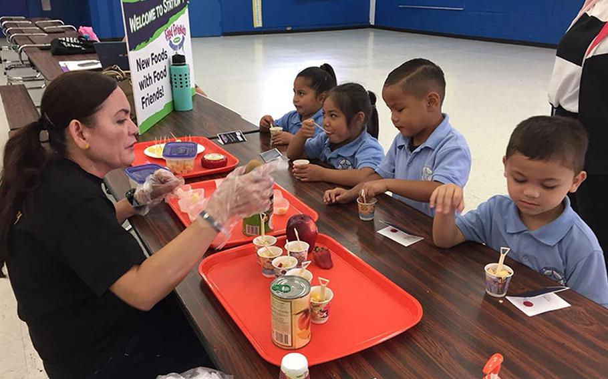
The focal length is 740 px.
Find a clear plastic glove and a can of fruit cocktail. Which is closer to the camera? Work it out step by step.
Clear plastic glove: pixel (242, 197), depth ≈ 132.3 cm
Can of fruit cocktail: pixel (290, 311), depth ≈ 116.7 cm
Comparison: 116.7 < 132.3
Answer: can of fruit cocktail
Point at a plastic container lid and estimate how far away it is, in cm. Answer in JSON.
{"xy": [141, 172], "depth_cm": 190.6}
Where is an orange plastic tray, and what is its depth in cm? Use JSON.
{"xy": [349, 306], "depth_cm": 132.5}
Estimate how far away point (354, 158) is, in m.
2.002
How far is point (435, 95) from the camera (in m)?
1.781
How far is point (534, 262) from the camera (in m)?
1.458
